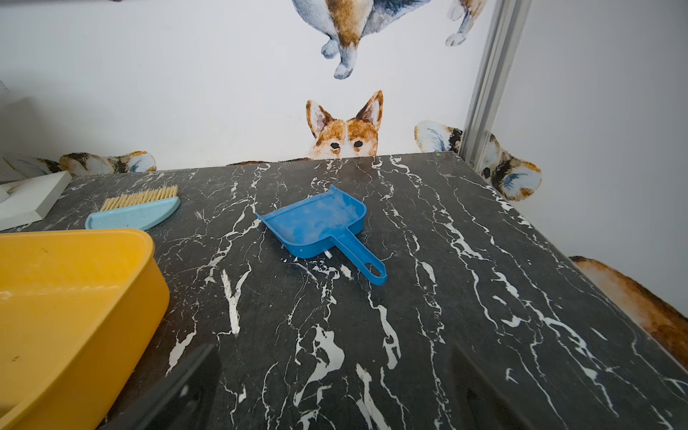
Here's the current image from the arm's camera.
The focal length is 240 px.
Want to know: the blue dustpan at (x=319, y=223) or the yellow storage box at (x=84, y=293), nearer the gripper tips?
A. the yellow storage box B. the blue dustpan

B.

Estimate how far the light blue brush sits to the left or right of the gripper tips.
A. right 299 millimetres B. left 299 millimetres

B.

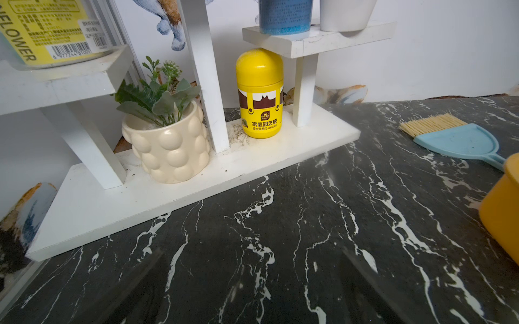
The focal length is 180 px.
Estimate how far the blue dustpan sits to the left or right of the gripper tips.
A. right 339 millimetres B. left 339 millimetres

A.

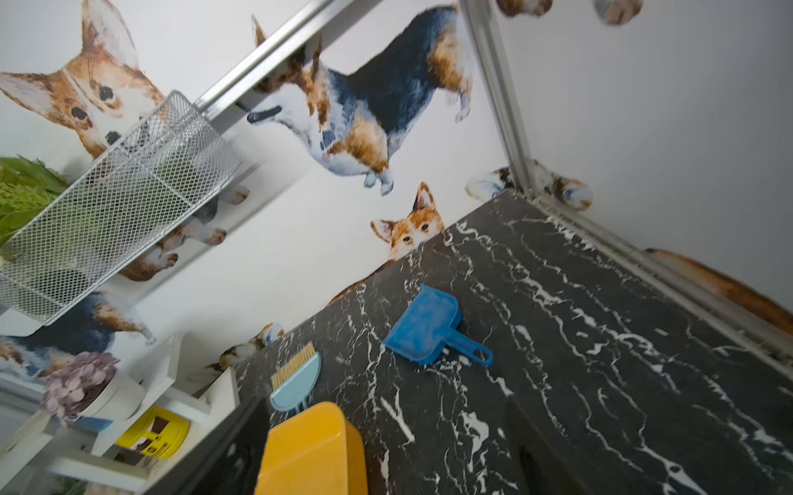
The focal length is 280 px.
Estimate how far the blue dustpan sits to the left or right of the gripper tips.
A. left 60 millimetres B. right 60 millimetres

B.

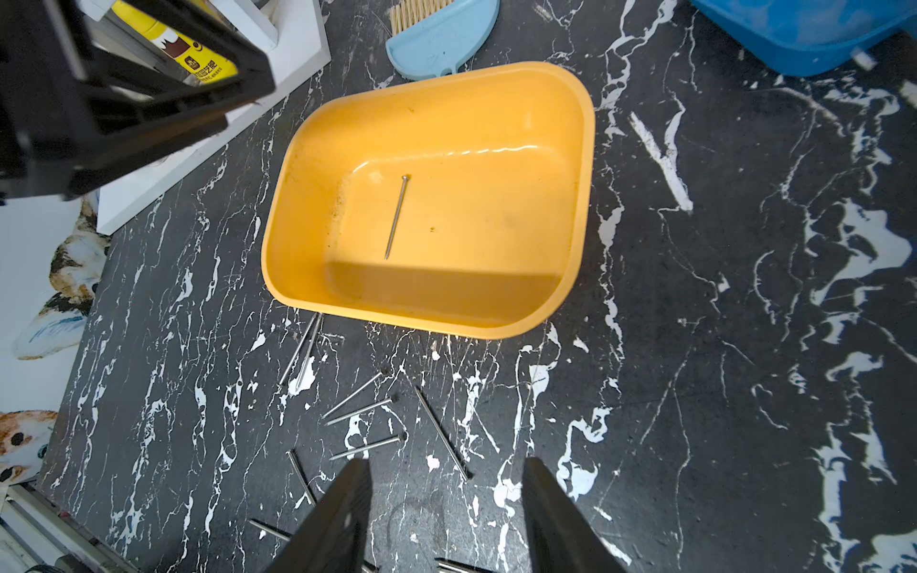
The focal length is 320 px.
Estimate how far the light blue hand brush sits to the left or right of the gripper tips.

Left 7 millimetres

